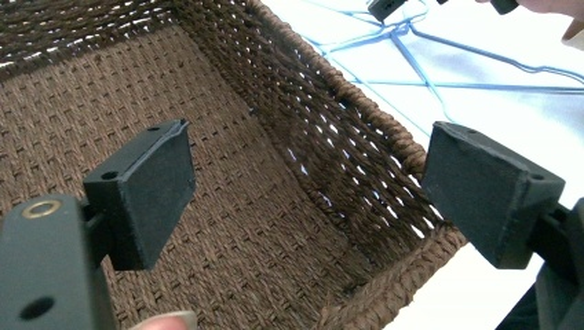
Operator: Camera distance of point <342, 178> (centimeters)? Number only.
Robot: 20.1
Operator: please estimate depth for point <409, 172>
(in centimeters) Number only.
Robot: 14.0
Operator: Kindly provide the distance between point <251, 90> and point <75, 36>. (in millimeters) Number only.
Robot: 212
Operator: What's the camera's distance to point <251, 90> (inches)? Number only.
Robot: 10.7
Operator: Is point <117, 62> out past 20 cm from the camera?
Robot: yes
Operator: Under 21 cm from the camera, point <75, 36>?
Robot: no
